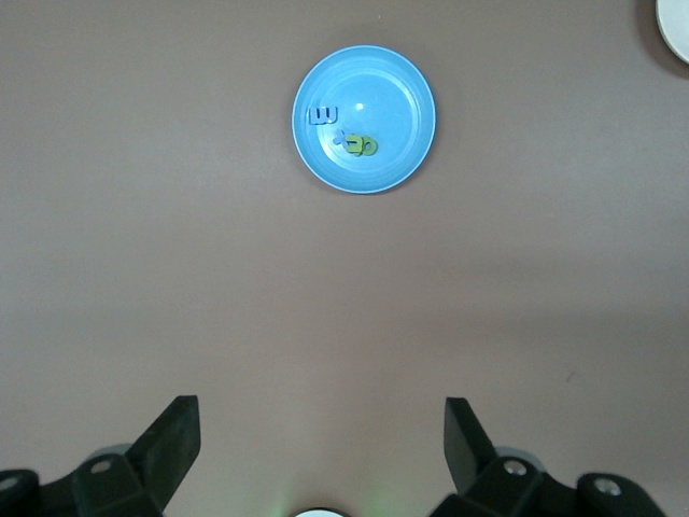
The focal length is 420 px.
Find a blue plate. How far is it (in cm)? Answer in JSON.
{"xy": [364, 107], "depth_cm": 59.4}
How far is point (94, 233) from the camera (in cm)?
65.2
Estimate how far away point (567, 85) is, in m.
0.575
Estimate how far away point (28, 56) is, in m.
0.620
